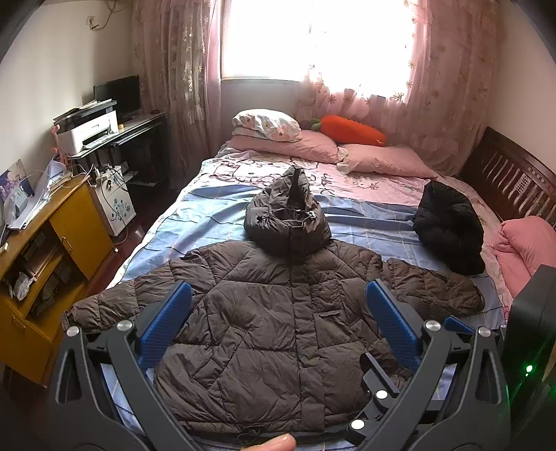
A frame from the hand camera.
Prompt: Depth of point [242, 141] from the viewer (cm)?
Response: 139.3 cm

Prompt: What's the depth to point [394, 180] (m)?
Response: 1.265 m

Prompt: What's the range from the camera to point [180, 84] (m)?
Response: 1.347 m

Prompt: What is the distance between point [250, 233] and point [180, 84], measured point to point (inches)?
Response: 60.2 in

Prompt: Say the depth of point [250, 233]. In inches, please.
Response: 29.2 in

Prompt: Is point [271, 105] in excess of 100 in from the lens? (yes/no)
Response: No

